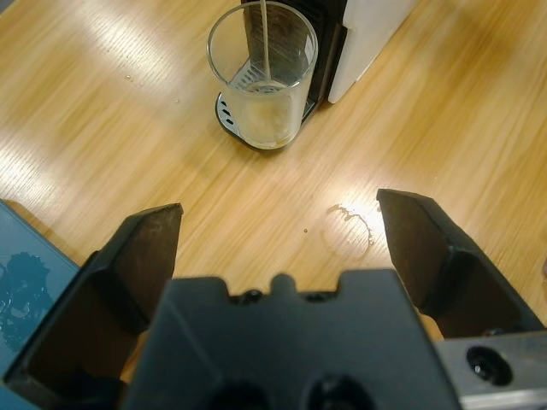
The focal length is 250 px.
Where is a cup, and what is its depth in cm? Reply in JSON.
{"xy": [265, 80], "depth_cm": 24.7}
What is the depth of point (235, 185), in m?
0.261
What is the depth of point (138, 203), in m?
0.257
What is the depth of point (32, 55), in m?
0.282
